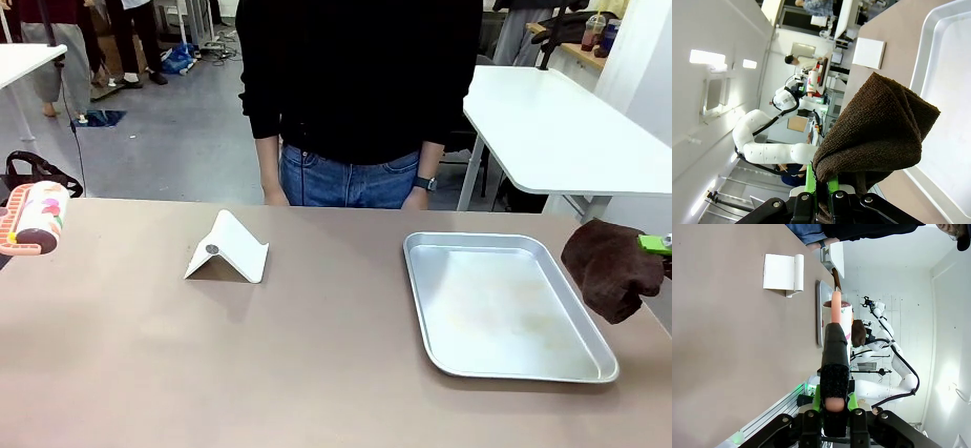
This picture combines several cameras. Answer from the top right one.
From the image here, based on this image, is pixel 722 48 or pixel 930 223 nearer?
pixel 930 223

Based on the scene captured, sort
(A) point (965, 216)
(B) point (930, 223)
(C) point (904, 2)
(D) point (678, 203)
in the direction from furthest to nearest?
1. (D) point (678, 203)
2. (C) point (904, 2)
3. (B) point (930, 223)
4. (A) point (965, 216)

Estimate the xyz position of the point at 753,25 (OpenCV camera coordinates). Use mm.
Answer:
(-1595, -2075, 3952)

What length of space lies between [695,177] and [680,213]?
66.9 cm

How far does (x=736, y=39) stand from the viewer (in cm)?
331.9

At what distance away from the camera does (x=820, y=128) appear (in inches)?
103.04

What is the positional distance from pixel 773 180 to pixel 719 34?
11.350 ft

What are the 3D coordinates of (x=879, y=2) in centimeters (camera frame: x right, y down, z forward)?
(74.1, -139.9, 206.5)

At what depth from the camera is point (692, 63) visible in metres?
2.056

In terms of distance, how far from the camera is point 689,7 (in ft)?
5.270

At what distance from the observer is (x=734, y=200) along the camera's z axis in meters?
3.218

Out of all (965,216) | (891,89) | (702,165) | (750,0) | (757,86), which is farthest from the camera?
(757,86)

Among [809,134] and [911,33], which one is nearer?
[911,33]

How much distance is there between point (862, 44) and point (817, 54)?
18.269 feet

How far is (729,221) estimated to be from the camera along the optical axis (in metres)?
2.651

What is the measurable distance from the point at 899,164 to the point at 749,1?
4.285 metres

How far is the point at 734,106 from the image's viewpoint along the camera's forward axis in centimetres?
396.7

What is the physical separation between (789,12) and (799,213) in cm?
650.9

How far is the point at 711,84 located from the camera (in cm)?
273.5

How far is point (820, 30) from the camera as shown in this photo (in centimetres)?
584.2

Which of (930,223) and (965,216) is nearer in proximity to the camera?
(965,216)

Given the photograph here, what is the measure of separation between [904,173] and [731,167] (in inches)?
181.00

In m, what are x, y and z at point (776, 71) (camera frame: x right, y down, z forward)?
(-1.413, -1.299, 5.764)
